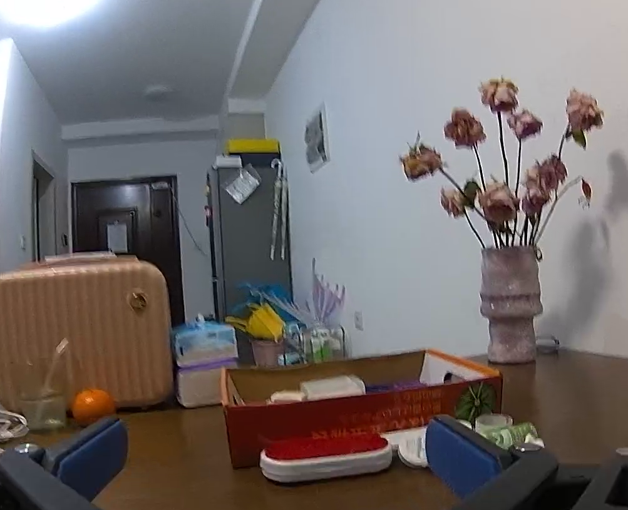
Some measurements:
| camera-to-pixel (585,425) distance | 0.48 m |
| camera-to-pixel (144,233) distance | 4.81 m |
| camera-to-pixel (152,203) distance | 4.86 m |
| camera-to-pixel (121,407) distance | 0.67 m |
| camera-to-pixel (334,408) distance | 0.47 m |
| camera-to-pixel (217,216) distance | 3.34 m |
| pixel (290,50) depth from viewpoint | 3.17 m |
